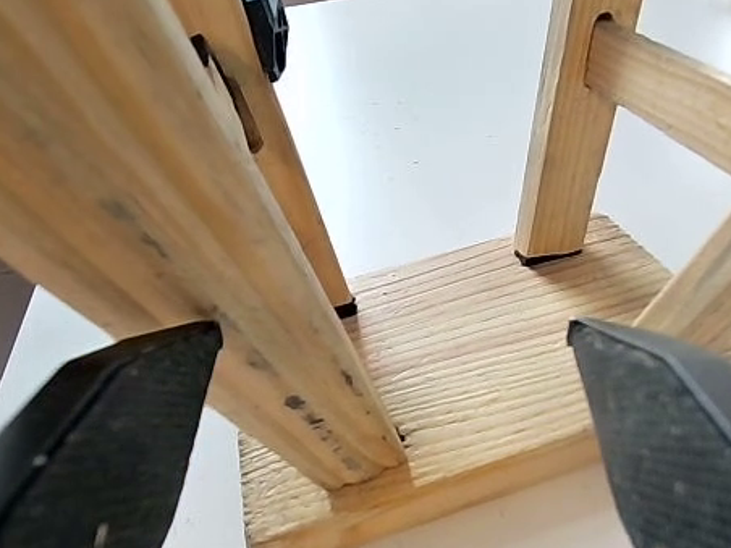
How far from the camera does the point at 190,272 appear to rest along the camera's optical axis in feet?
0.32

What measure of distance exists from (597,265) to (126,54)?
23.9 cm

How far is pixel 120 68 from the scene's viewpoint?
0.249 feet

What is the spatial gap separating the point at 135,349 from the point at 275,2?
16.7cm

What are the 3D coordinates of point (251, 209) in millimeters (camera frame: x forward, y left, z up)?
(98, 22, 12)

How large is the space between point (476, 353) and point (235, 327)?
13.9 cm

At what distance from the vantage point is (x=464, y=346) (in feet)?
0.74

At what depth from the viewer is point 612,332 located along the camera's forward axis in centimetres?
8.2

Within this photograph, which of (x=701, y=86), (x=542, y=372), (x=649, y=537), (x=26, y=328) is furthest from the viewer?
(x=26, y=328)

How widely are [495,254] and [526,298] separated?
1.47 inches

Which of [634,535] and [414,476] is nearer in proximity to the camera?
[634,535]

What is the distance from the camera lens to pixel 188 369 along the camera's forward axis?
0.09m

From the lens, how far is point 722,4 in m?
0.56

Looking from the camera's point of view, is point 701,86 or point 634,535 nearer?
point 634,535

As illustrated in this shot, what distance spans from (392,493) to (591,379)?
0.12 meters

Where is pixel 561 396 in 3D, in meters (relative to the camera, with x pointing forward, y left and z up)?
(0.196, -0.082, -0.051)

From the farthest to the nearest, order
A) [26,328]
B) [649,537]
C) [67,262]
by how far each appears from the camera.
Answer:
[26,328]
[67,262]
[649,537]

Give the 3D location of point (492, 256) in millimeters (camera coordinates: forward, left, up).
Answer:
(271, -71, 10)

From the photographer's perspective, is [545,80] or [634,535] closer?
[634,535]

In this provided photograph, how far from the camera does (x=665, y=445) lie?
2.48 inches

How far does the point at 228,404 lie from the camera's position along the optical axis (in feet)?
0.43

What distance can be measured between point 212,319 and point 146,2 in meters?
0.06

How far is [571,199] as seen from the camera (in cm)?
24.2
